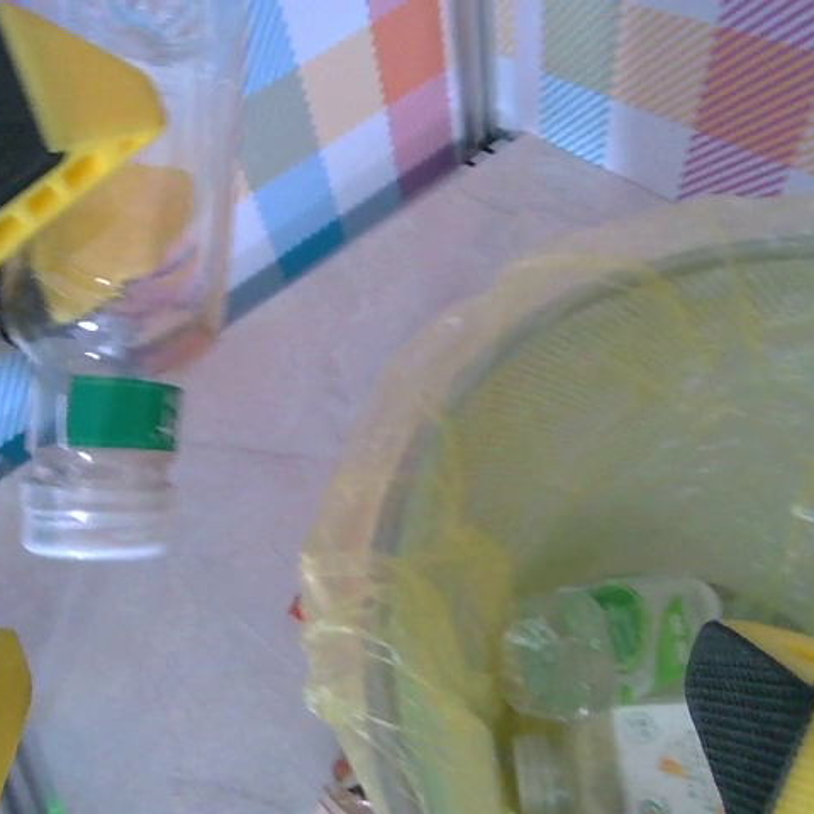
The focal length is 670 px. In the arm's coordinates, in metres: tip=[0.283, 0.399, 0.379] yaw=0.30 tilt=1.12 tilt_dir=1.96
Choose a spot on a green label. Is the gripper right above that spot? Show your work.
Green label: pixel (619, 618)
Going straight down, the gripper lands at: (419, 765)
Error right in the picture ≈ 0.089 m
Error up in the picture ≈ 0.090 m
Picture right, in the arm's axes = (cos(yaw), sin(yaw)) = (cos(0.30), sin(0.30)) = (0.955, 0.296)
Picture up, in the arm's axes = (-sin(yaw), cos(yaw)) = (-0.296, 0.955)
Move = error right * picture right + error up * picture up = 0.089 * (0.955, 0.296) + 0.090 * (-0.296, 0.955) = (0.058, 0.112) m
Target = tip + move = (0.283, 0.399) + (0.058, 0.112) = (0.341, 0.511) m
Distance to move = sqrt(0.058^2 + 0.112^2) = 0.126 m
Lined up (within 0.02 m)? 0.126 >= 0.02, so no
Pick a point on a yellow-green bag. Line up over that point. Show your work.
Yellow-green bag: pixel (492, 423)
Going straight down, the gripper lands at: (419, 765)
Error right in the picture ≈ 0.031 m
Error up in the picture ≈ 0.112 m
Picture right, in the arm's axes = (cos(yaw), sin(yaw)) = (cos(0.30), sin(0.30)) = (0.955, 0.296)
Picture up, in the arm's axes = (-sin(yaw), cos(yaw)) = (-0.296, 0.955)
Move = error right * picture right + error up * picture up = 0.031 * (0.955, 0.296) + 0.112 * (-0.296, 0.955) = (-0.004, 0.116) m
Target = tip + move = (0.283, 0.399) + (-0.004, 0.116) = (0.279, 0.515) m
Distance to move = sqrt((-0.004)^2 + 0.116^2) = 0.116 m
Already lined up (within 0.02 m)? 0.116 >= 0.02, so no
